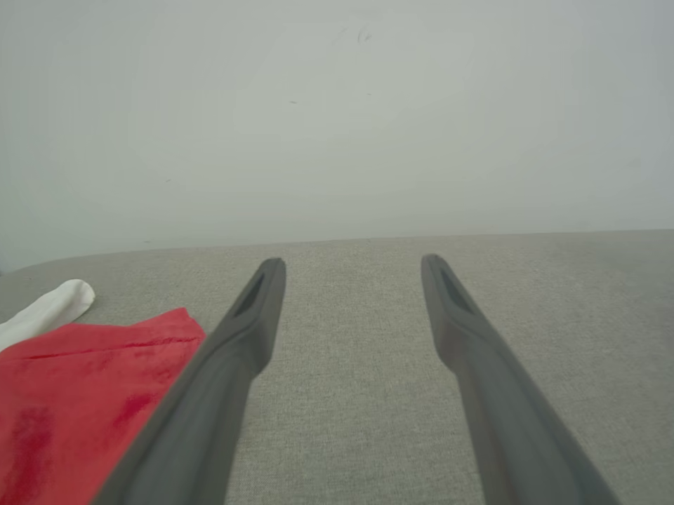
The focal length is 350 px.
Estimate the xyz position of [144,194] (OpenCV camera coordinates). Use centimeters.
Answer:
(-31.7, -9.6, 59.0)

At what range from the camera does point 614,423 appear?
0.211m

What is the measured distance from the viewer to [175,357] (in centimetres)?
25.7

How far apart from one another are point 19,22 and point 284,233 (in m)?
0.467

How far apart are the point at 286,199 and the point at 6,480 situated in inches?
18.99

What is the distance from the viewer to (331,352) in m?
0.277

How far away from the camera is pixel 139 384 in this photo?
23.7cm

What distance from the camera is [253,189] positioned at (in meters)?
0.592

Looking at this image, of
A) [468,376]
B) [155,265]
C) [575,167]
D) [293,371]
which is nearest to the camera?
[468,376]

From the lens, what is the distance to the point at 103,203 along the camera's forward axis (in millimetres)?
594

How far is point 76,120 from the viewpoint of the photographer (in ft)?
1.737

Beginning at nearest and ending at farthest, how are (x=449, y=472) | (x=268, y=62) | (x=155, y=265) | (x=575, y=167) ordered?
(x=449, y=472) < (x=155, y=265) < (x=268, y=62) < (x=575, y=167)

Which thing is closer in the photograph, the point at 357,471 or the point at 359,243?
the point at 357,471

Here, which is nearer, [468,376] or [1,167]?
[468,376]

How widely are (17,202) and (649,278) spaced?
0.916 metres

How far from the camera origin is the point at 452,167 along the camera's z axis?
588 millimetres

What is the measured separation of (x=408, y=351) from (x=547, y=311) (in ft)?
0.483

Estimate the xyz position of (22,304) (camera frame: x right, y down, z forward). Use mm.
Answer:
(-318, 52, 364)

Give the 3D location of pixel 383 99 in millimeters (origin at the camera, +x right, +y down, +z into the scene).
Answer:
(73, -242, 532)

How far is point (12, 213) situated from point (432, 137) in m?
0.712

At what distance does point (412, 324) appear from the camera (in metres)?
0.301

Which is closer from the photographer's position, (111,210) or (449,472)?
(449,472)

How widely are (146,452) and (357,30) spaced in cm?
55.9
